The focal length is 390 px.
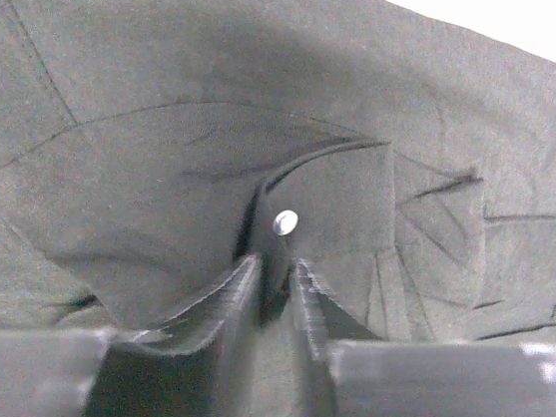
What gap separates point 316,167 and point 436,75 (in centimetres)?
8.0

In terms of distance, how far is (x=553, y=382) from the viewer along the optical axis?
3.0 cm

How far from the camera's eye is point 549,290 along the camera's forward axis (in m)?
0.279

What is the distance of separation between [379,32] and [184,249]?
0.133 metres

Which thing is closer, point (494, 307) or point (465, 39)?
point (465, 39)

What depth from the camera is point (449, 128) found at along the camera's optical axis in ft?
0.652

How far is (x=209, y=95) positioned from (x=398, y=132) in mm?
94

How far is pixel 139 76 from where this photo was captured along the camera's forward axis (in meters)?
0.150

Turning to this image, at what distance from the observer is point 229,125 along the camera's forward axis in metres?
0.167

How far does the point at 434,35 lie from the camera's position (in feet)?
0.614

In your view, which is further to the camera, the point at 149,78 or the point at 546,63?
the point at 546,63

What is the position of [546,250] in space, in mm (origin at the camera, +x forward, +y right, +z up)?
(258, 184, -29)

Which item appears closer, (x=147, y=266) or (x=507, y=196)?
(x=147, y=266)

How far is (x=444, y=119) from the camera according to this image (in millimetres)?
197

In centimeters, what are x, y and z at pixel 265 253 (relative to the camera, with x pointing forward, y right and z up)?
(17.8, -0.6, -2.1)

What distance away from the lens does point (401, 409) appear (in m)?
0.029

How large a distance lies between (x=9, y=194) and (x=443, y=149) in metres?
0.195

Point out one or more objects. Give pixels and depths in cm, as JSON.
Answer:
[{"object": "pale button", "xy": [284, 220], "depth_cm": 17.8}]
